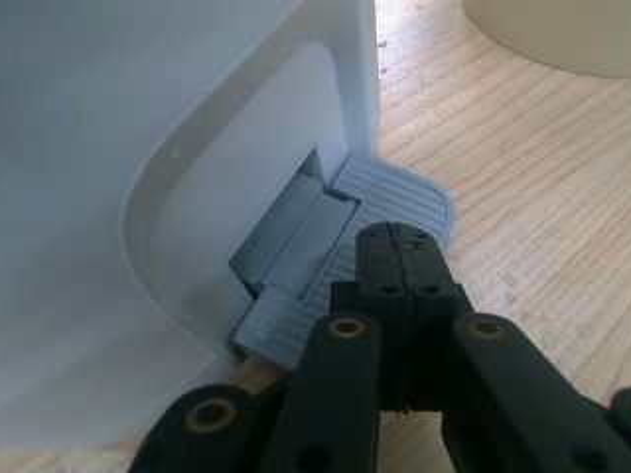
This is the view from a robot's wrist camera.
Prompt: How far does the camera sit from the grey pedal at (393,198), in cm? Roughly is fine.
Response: 13

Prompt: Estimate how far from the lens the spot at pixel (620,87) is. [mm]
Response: 145

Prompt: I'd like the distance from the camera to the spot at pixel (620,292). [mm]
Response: 109

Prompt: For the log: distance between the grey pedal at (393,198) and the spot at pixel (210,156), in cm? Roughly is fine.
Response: 6

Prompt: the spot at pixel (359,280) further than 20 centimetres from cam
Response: no

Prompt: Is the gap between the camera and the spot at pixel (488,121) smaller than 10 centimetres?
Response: no

